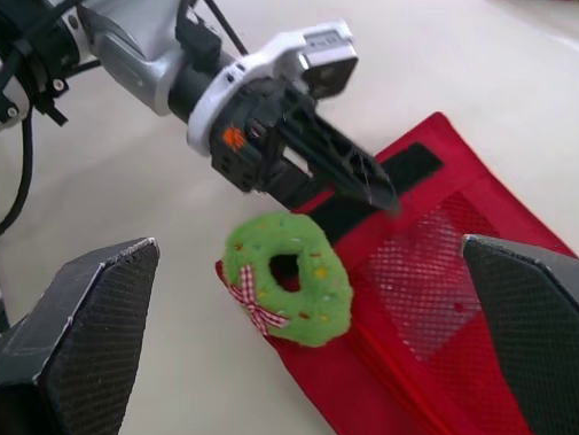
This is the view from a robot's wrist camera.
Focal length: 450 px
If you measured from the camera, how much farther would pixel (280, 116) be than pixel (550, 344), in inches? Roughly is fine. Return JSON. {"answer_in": 6}
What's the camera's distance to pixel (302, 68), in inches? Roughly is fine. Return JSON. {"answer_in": 10}
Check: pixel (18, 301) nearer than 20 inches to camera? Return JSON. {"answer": true}
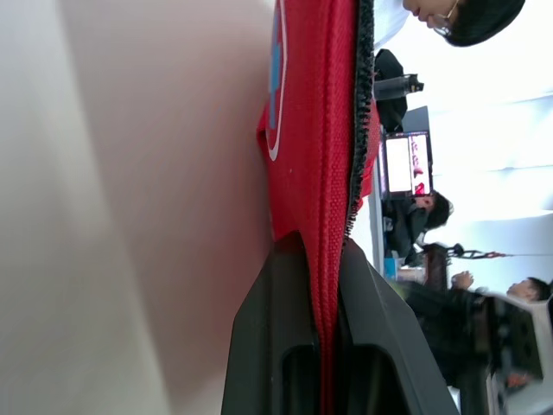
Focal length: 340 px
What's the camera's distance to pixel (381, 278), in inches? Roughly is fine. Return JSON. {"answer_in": 3}
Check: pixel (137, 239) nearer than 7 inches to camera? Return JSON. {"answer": true}
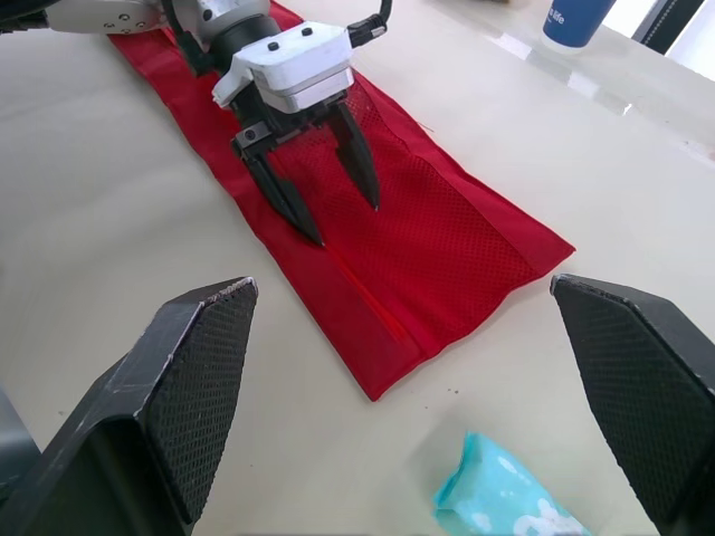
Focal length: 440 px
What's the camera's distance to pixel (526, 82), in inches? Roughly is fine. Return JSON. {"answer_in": 19}
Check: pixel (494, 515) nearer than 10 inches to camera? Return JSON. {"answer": true}
